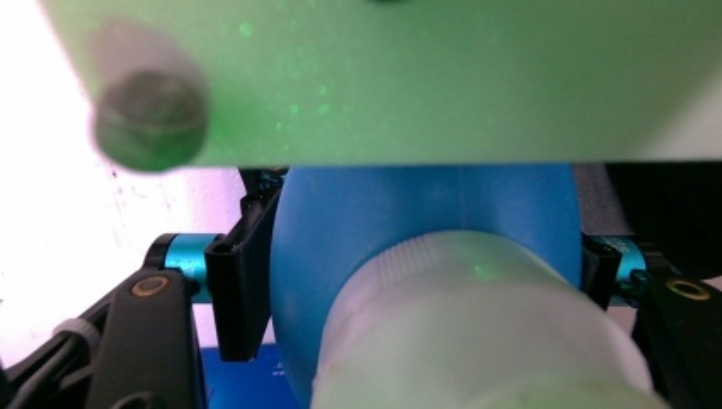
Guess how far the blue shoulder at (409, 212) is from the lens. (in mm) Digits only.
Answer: 76
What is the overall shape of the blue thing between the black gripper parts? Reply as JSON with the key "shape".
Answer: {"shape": "rounded"}
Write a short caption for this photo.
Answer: Close-up of a gripper around a rounded object
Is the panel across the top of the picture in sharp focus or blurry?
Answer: Blurry
